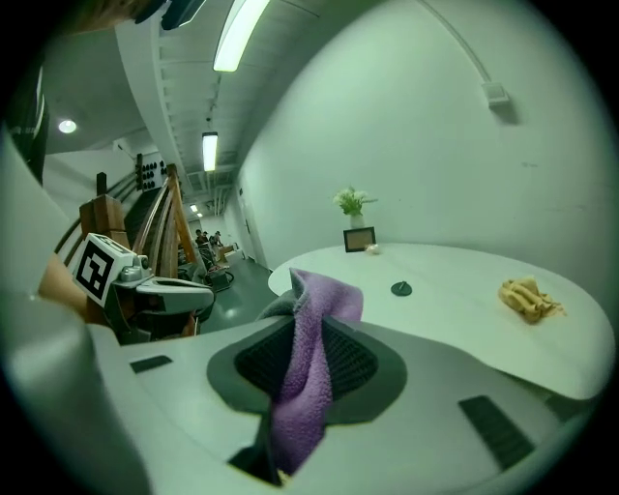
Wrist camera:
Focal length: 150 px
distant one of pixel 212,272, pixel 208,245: pixel 208,245
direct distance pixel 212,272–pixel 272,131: 2.34 metres
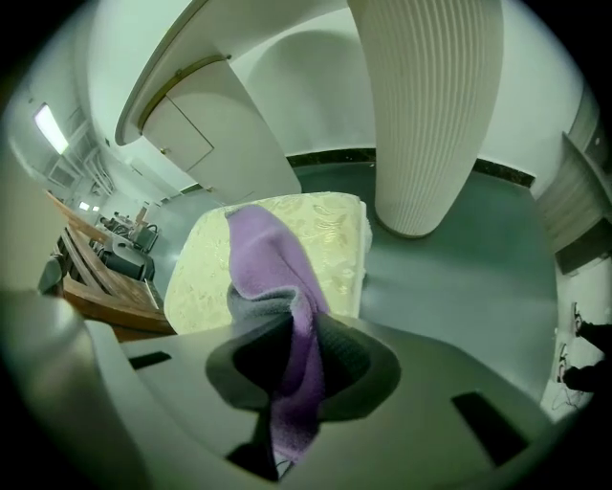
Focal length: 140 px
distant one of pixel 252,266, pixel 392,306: pixel 392,306
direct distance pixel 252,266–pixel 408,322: 0.53 metres
